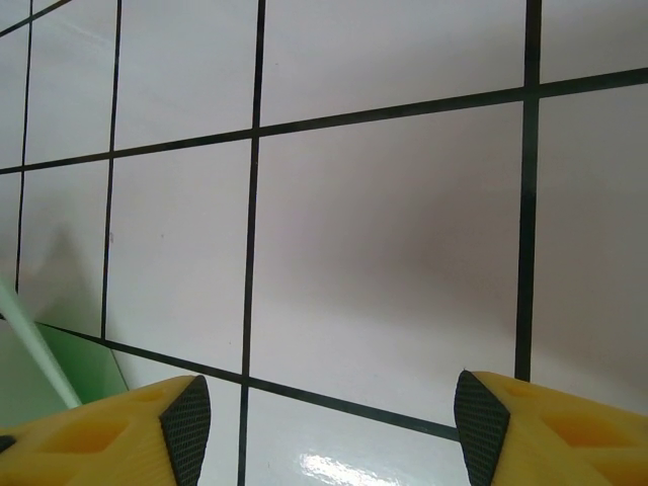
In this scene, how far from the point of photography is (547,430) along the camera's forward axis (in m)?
0.067

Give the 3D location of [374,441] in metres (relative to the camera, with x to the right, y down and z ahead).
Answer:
(0.017, 0.065, 0.132)

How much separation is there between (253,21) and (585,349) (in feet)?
0.548

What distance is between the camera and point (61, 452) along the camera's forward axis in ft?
0.210

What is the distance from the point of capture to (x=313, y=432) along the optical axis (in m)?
0.144

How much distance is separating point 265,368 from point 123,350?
9.2 centimetres

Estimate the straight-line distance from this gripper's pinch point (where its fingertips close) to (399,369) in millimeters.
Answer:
43

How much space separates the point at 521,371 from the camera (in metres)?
0.111

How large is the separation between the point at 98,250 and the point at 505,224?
0.662 feet

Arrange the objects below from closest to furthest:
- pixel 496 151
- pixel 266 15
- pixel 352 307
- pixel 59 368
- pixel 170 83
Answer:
pixel 496 151
pixel 352 307
pixel 266 15
pixel 170 83
pixel 59 368

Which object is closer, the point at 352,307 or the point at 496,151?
the point at 496,151

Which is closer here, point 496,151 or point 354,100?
point 496,151

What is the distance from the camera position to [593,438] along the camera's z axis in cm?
6.8

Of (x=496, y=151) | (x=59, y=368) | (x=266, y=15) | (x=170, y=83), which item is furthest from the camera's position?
(x=59, y=368)

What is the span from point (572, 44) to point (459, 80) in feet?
0.099

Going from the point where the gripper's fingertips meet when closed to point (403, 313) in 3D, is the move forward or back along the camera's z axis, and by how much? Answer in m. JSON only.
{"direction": "forward", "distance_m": 0.036}

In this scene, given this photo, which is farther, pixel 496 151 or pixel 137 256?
pixel 137 256

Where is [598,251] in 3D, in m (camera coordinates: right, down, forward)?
(0.072, 0.001, 0.103)

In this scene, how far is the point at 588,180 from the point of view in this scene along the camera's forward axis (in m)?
0.104

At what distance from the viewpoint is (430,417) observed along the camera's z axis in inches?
4.85

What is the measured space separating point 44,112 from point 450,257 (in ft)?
0.876

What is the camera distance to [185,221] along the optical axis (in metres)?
0.182

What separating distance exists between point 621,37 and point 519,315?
0.077 meters

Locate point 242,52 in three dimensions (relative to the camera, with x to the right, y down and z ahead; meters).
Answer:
(-0.034, -0.082, 0.167)

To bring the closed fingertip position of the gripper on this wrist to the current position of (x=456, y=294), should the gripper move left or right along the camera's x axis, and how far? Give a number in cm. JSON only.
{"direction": "right", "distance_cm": 3.8}

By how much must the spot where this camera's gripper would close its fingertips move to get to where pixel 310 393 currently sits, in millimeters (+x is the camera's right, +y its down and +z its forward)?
(-7, 19, 52)

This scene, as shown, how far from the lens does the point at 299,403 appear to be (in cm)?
14.8
